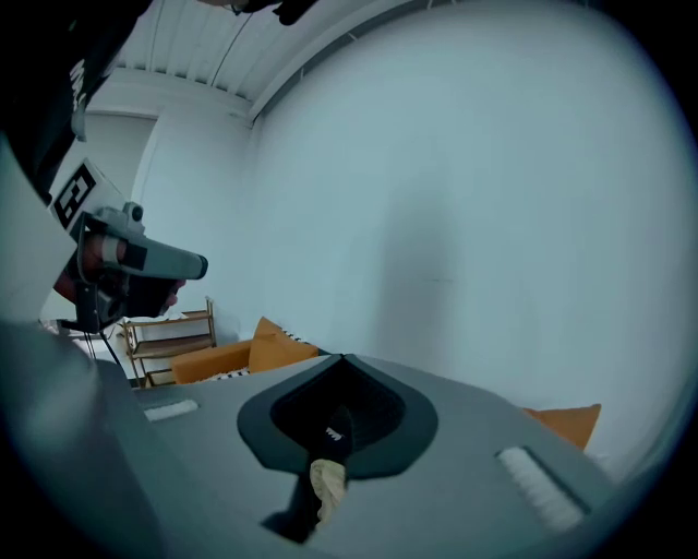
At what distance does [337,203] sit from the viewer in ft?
2.200

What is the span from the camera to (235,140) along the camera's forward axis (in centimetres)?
122.8

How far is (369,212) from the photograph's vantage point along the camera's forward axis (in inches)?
22.82

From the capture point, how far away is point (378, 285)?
57.1cm

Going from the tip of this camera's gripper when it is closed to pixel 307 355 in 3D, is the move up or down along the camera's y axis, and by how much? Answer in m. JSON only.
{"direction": "down", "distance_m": 0.239}

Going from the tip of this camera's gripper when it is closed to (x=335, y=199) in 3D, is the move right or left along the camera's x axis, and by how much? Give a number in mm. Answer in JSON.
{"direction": "left", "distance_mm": 45}

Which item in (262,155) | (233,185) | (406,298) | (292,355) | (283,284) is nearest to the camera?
(406,298)

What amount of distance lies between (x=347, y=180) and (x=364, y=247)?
304 millimetres

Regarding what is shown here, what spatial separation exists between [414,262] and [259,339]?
0.843 m

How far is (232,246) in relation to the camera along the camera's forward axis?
136.6cm

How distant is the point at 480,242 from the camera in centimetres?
36.5

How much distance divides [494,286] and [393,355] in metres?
0.389

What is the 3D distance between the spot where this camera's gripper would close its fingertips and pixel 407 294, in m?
0.448

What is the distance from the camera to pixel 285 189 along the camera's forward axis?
36.16 inches

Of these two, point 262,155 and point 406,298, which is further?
point 262,155

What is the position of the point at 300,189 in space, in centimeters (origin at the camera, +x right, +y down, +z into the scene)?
(-25.8, -48.9, 82.5)

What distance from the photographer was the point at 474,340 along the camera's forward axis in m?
0.378

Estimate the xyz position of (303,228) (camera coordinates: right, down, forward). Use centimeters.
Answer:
(-22.3, -25.3, 80.7)

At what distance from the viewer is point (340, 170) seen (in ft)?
2.141

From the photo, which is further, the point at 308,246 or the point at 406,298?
the point at 308,246

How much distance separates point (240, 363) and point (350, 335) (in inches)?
31.42

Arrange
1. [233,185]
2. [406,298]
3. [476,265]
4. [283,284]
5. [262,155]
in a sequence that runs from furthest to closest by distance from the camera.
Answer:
[233,185], [262,155], [283,284], [406,298], [476,265]

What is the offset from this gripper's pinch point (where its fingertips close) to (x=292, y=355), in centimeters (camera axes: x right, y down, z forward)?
(-21.2, 25.8, 50.4)

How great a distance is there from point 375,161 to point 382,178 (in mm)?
88

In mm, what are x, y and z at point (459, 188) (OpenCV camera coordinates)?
(321, -257, 383)

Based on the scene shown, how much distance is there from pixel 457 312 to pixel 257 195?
1500 mm

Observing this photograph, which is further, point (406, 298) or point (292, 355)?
point (292, 355)
